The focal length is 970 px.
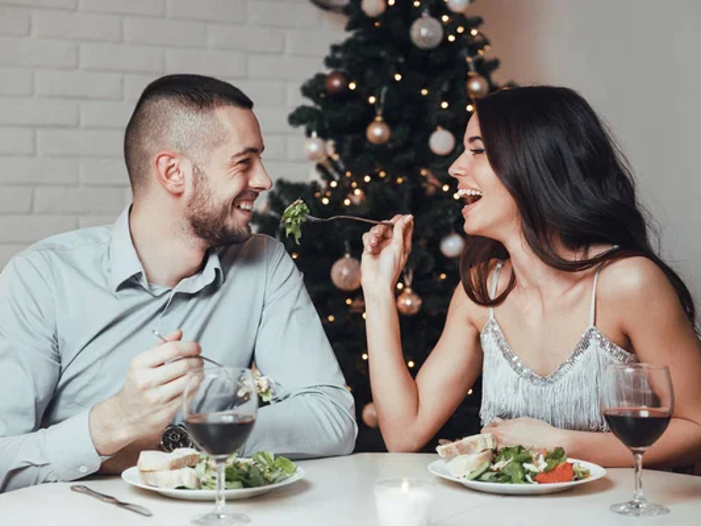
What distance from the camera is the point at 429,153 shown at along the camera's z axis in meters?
3.50

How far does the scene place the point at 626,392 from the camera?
1.34 meters

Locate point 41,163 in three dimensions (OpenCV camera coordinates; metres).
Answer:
(-1.15, -0.37, 3.60)

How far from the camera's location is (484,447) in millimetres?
1562

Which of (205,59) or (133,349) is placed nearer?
(133,349)

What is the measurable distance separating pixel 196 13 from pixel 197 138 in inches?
72.3

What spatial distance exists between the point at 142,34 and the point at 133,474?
258 centimetres

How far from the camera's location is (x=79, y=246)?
6.81 feet

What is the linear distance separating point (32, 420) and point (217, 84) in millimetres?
844

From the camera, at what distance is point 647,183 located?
4.50 metres

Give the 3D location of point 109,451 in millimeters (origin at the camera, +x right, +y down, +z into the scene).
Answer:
(-402, 315, 1618)

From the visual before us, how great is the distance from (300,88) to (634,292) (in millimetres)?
1946

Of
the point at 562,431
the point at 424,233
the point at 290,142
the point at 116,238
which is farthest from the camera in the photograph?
the point at 290,142

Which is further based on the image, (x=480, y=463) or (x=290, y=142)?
(x=290, y=142)

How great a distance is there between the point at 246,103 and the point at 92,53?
1.70 metres

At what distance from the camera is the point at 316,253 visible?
11.5 ft

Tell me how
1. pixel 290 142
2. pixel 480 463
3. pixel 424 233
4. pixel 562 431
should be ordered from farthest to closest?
1. pixel 290 142
2. pixel 424 233
3. pixel 562 431
4. pixel 480 463

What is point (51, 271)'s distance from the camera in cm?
201

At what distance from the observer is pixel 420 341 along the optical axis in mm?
3465

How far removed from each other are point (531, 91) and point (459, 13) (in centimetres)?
144

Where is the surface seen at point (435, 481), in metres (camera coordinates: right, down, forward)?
(0.14, 0.35, 1.55)

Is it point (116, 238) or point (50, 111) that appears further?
point (50, 111)

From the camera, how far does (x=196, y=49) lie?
12.6 ft
